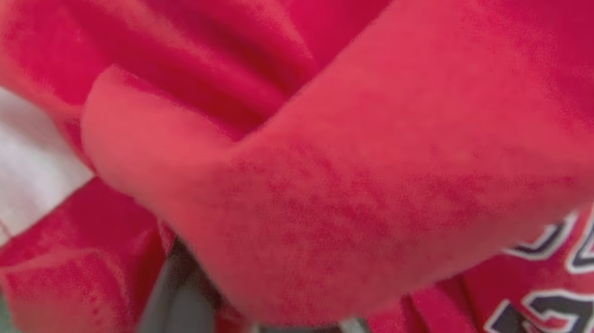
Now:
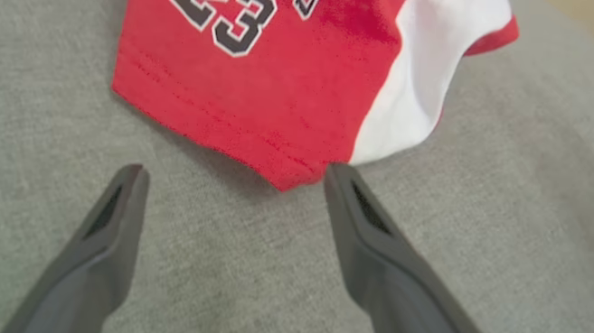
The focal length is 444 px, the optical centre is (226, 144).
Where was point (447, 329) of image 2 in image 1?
on the gripper
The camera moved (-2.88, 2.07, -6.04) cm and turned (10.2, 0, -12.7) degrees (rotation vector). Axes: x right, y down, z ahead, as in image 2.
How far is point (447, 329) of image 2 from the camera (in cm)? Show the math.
Match in image 1: it moves with the camera, so can't triangulate
Depth by eye ≈ 6.4 cm
